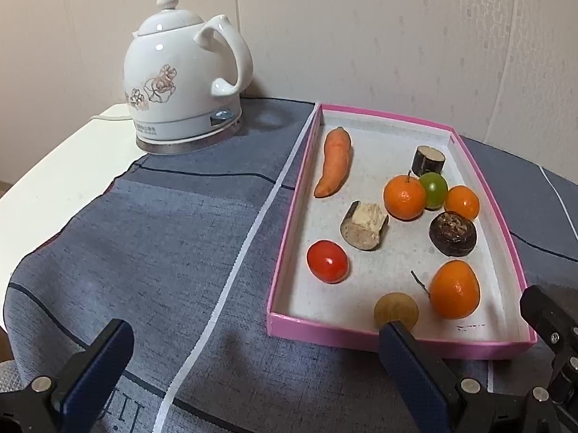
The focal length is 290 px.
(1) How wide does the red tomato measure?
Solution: 1.2 inches
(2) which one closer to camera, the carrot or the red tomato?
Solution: the red tomato
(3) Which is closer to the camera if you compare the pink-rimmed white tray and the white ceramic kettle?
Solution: the pink-rimmed white tray
